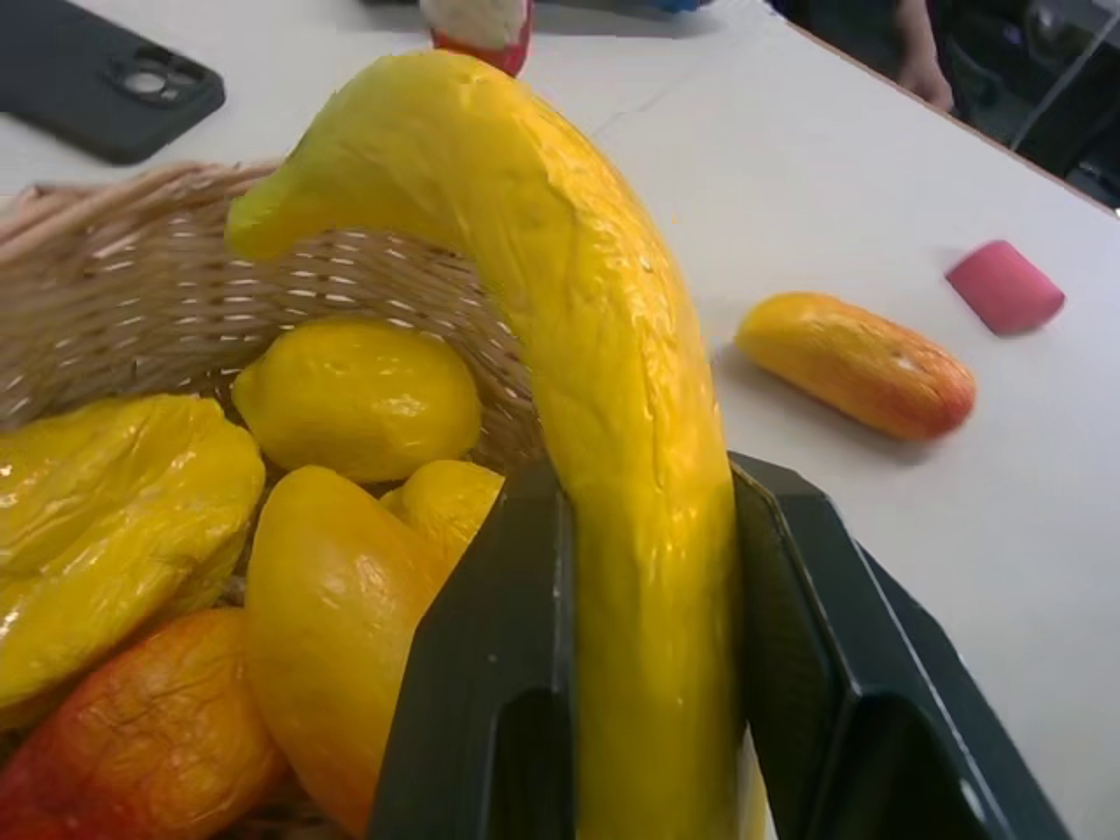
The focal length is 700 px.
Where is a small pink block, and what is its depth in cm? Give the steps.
Pixel: (1003, 287)
Edge pixels: (974, 251), (1040, 328)
Size in pixels = √((1040 - 974)² + (328 - 251)²) = 101 px
Actual size ≈ 6.2 cm
Distance = focal length × actual size / size in pixels = 700 × 6.2 / 101 = 43.0 cm
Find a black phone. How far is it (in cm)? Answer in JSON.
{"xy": [105, 84], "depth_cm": 36.3}
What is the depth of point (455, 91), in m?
0.097
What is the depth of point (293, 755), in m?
0.134
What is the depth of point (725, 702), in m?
0.071
